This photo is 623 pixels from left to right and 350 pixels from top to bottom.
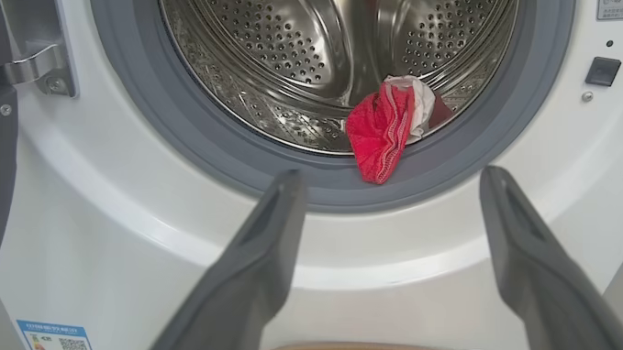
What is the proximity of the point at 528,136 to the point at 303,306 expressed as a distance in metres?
0.259

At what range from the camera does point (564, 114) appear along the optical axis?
0.319 meters

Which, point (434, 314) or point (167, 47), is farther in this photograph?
point (434, 314)

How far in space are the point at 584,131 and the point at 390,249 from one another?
200 millimetres

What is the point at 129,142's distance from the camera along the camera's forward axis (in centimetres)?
37.3

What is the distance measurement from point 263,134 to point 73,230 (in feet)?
0.565

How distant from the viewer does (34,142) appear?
14.26 inches

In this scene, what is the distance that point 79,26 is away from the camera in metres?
0.316

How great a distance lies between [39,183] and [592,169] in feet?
1.437

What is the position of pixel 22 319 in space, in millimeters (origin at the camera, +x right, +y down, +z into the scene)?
(-276, 137, 498)

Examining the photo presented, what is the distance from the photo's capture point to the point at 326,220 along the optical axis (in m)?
0.409

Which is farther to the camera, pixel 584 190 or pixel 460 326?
pixel 460 326

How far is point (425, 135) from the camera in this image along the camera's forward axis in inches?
16.20

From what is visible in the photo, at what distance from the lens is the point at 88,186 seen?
38.7 centimetres

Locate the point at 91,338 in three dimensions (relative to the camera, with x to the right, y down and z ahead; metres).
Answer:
(-0.215, 0.160, 0.509)

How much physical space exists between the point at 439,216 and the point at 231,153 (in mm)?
187

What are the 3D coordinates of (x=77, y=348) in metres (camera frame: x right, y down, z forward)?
(-0.234, 0.174, 0.523)

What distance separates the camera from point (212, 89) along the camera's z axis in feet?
1.390

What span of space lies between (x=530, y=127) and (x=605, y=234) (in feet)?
0.422

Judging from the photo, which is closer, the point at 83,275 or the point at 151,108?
the point at 151,108

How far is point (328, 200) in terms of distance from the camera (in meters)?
0.396
